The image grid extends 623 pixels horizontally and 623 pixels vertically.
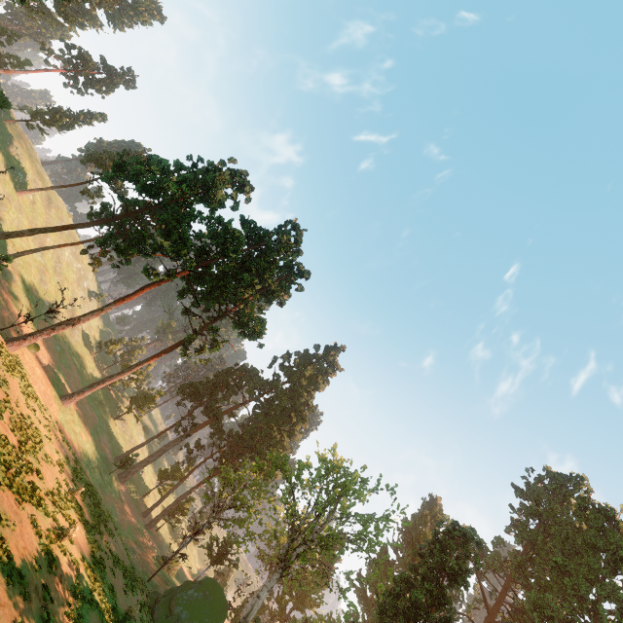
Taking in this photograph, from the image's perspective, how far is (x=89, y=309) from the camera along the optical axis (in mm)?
68188

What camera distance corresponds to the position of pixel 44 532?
14.4 metres

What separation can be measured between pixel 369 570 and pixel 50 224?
289ft

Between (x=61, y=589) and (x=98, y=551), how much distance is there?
26.8ft

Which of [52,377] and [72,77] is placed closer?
[52,377]

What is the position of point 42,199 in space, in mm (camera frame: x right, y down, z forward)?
(-53626, -22401, 62062)

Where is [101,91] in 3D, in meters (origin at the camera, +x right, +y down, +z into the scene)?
(-41.94, -43.89, 62.28)

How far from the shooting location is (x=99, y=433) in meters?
42.7

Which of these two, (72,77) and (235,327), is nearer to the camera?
(235,327)

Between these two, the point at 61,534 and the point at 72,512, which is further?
the point at 72,512

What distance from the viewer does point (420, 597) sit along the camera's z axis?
27125 millimetres

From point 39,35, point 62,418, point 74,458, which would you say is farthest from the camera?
point 39,35

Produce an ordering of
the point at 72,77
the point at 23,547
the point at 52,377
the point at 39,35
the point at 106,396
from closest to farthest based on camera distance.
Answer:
the point at 23,547 → the point at 52,377 → the point at 106,396 → the point at 72,77 → the point at 39,35

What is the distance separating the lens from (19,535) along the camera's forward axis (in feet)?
40.5

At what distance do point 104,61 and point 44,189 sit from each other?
30527 millimetres

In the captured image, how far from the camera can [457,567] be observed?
29.9 m

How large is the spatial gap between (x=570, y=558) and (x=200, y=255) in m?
64.0

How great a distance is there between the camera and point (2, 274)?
37.0 metres

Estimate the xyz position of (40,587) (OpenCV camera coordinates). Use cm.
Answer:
(-1037, 1056, 1191)

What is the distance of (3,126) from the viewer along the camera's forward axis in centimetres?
5291

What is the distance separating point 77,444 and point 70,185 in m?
46.2

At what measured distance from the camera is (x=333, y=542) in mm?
37406

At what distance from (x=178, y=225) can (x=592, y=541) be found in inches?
2588
